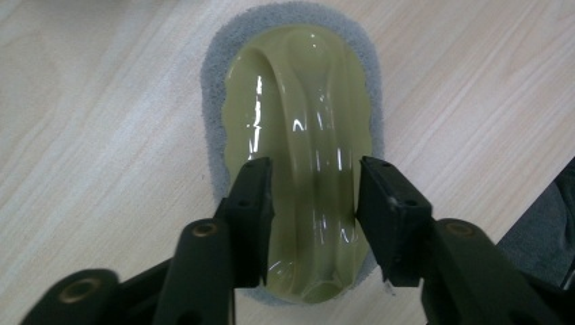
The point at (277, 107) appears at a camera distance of 10.0 cm.
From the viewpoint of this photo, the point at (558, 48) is 16.6 cm away.
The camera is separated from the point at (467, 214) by 17.5 cm.
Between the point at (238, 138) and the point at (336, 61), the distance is 4.5 cm.
